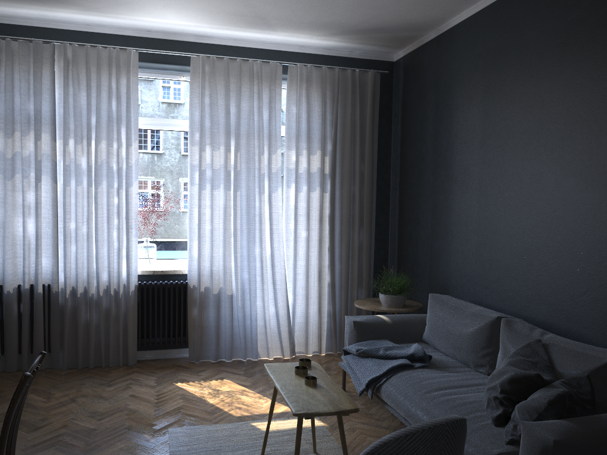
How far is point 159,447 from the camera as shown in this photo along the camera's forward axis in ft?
10.3

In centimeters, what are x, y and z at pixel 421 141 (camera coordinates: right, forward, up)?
(108, 482, 86)

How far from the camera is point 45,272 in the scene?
14.8 ft

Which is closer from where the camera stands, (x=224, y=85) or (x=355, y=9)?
(x=355, y=9)

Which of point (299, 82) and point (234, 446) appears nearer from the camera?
point (234, 446)

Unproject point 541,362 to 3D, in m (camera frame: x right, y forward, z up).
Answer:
(1.21, 2.66, -0.64)

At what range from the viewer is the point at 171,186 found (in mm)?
5083

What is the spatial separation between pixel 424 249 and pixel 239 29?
2.56 m

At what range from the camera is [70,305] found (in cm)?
454

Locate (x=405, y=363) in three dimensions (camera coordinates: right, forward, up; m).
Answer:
(0.66, 3.39, -0.82)

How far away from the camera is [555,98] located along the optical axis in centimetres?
320

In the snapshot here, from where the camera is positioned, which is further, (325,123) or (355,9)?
(325,123)

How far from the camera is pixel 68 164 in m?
4.43

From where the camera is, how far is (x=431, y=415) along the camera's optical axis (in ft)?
9.18

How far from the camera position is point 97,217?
178 inches

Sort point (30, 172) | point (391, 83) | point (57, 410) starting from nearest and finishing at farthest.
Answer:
point (57, 410) → point (30, 172) → point (391, 83)

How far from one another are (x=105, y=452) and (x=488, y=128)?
3.33 m

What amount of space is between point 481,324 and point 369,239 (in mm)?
1994

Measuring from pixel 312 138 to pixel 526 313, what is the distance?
251 centimetres

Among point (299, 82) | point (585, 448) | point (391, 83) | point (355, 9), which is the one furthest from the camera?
point (391, 83)

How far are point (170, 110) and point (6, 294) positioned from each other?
217cm

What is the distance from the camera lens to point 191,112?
472cm

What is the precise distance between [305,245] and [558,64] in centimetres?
268
